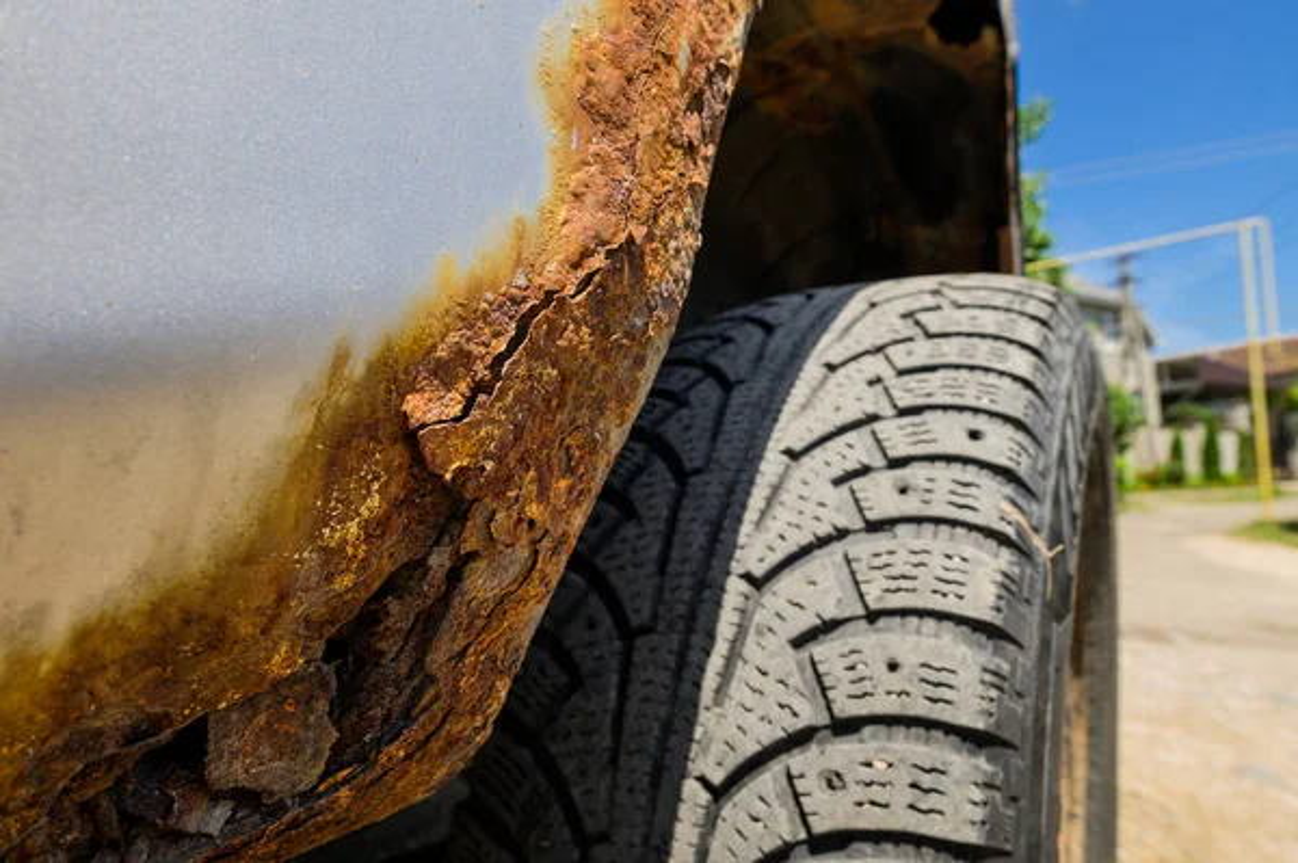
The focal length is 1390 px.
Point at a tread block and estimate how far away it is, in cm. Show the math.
Position in the image: (922, 678)
Endpoints: (812, 658), (1024, 697)
Apparent size = sqrt((1024 - 812)^2 + (697 - 658)^2) = 216 px
Real size: about 4.5 cm
Distance = focal length * real size / apparent size = 1390 * 4.5 / 216 = 29.0 cm
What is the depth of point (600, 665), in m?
0.294
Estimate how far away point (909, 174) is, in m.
0.316
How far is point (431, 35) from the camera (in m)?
0.281
